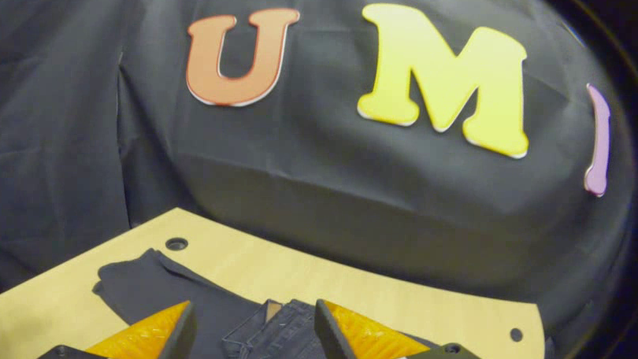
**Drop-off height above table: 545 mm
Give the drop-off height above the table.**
545 mm

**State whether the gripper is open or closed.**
Open

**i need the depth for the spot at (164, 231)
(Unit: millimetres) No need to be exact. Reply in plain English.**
Roughly 533 mm from the viewpoint.

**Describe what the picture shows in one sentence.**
A gripper with orange-yellow fingers is over dark clothing on a light wood table, with colourful letters on a black cloth behind it.

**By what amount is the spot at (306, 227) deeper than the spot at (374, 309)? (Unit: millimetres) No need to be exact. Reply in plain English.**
Estimated 156 mm.

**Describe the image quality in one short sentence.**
The scene is fairly well lit but slightly soft, with wide-angle distortion and a dark corner at the upper right.

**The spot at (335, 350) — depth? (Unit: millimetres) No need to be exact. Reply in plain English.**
Roughly 93 mm from the viewpoint.

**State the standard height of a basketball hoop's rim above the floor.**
A standard basketball rim is 10 feet, or about 3.05 metres, above the floor.

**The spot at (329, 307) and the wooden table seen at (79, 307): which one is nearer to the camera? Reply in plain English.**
The spot at (329, 307) is in front.

